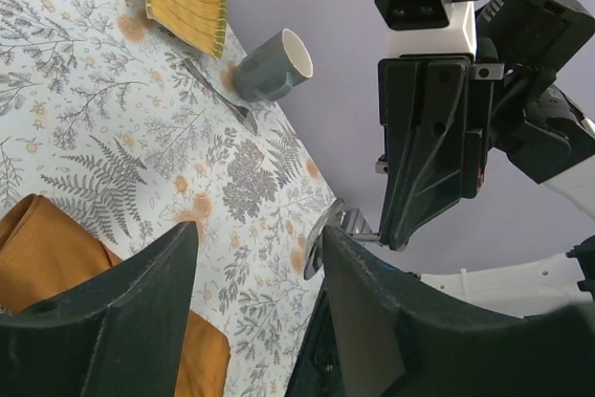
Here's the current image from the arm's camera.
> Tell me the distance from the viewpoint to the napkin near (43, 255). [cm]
31 cm.
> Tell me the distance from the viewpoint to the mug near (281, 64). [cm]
60 cm.
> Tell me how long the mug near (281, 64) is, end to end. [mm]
130 mm.
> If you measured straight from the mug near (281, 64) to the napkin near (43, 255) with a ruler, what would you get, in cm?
42 cm.
